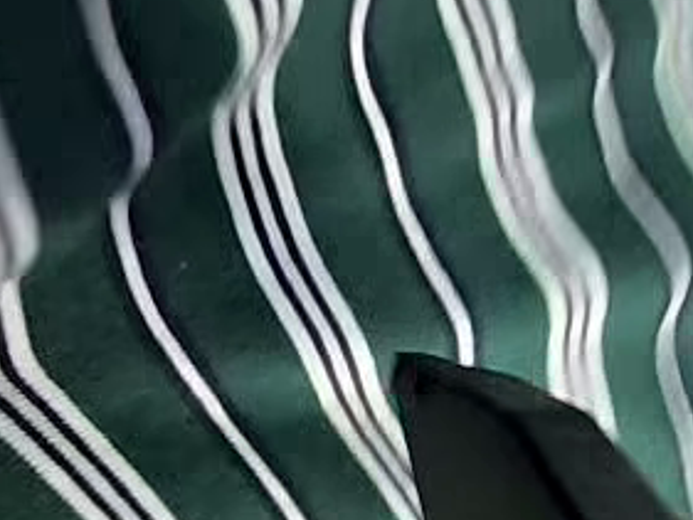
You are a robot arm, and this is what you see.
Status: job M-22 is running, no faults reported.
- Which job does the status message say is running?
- M-22
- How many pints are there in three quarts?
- There are six pints in three quarts.
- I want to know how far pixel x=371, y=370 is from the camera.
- About 13.0 cm
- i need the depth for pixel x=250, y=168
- About 11.0 cm
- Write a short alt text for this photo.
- Close-up of rumpled dark green fabric with white stripes, with a dark pointed shape at the lower right.
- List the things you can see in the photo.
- Striped green cloth, dark pointed object
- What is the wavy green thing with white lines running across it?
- It looks like a piece of striped fabric.
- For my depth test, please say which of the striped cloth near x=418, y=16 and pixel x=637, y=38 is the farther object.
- Pixel x=637, y=38
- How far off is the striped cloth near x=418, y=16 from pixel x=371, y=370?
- About 5.9 cm
